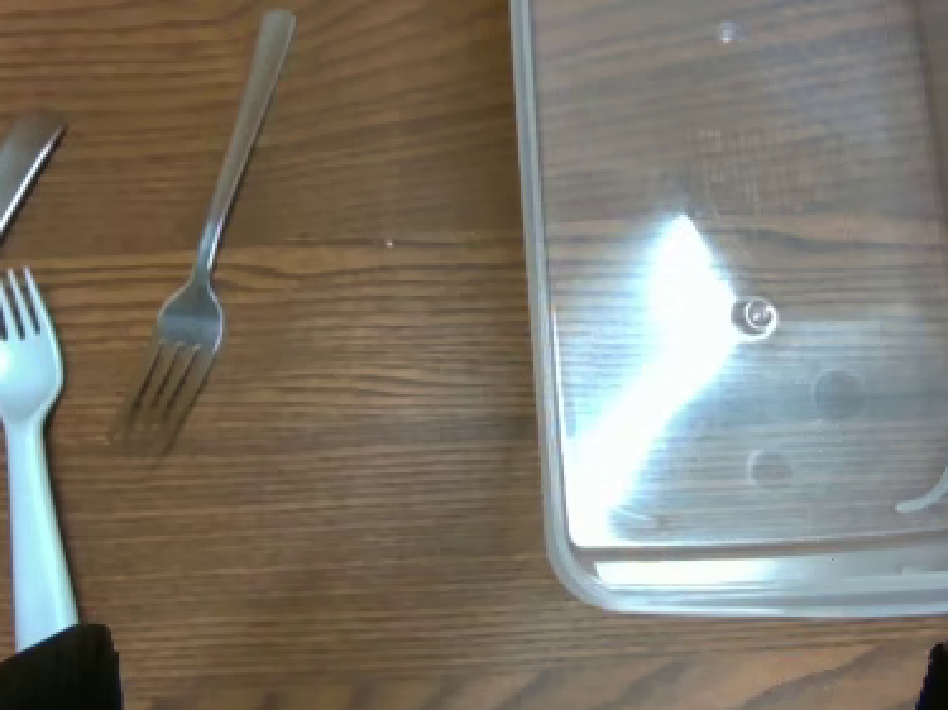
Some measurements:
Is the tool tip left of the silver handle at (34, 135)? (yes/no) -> No.
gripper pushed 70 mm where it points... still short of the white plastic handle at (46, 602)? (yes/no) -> Yes.
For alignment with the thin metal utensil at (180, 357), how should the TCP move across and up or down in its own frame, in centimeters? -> Aligning the claw with the thin metal utensil at (180, 357) in the gripper's frame takes 12.5 cm left and 5.3 cm down.
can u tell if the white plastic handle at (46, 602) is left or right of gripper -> Left, judging by the image.
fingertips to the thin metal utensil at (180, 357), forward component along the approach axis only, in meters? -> The thin metal utensil at (180, 357): 0.201 m.
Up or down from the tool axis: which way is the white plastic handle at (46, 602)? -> To aim directly at the white plastic handle at (46, 602), the end effector must shift, in its own frame, down.
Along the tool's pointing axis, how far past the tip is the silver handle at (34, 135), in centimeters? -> Close to 25.1 cm.
